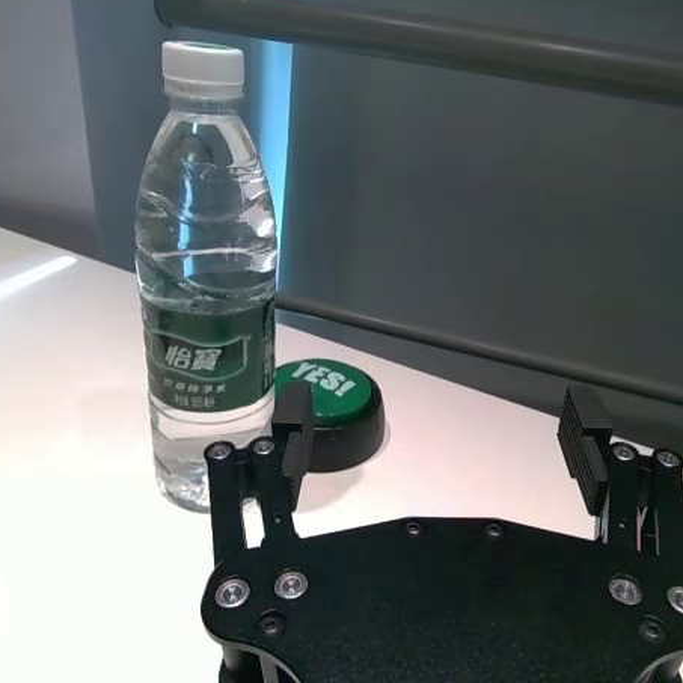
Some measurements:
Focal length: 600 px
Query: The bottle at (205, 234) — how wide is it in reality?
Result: 59 mm
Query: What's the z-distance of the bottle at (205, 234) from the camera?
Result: 244 mm
